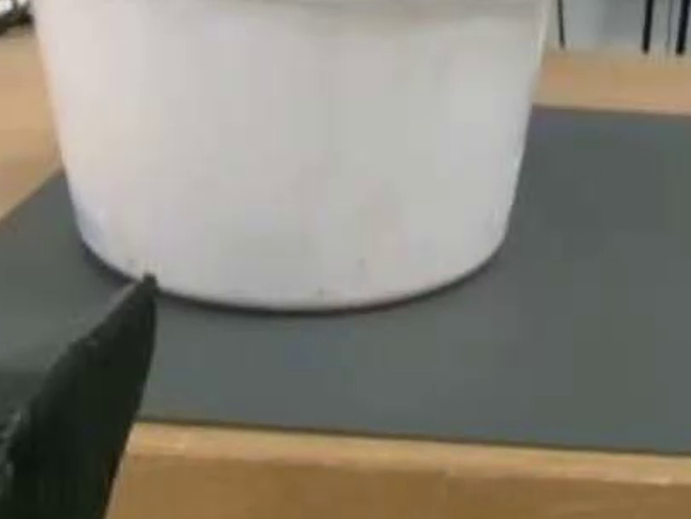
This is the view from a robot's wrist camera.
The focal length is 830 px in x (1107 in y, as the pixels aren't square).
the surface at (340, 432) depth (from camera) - 0.269 metres
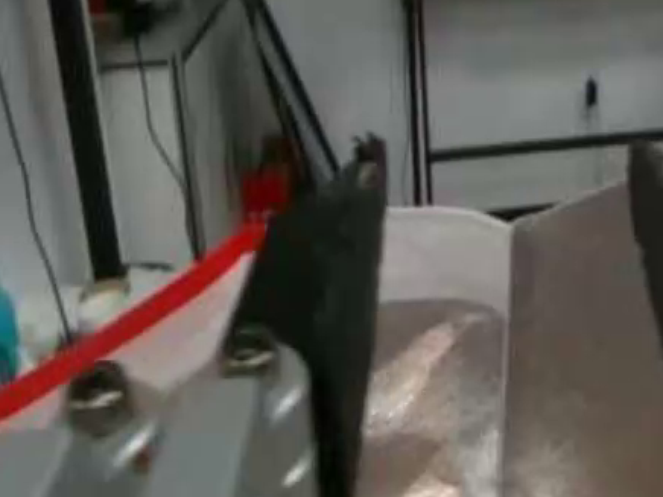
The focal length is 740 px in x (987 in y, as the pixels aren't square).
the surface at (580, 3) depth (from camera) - 2.876 metres
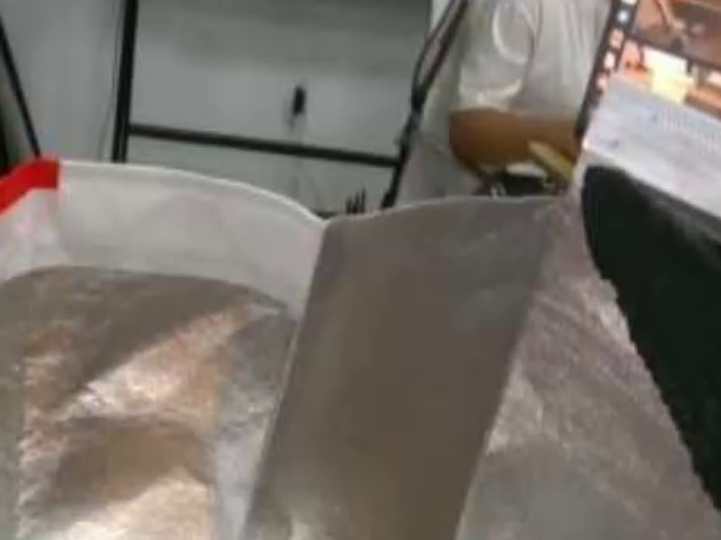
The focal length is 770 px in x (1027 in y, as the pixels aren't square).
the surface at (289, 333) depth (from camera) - 0.295 metres
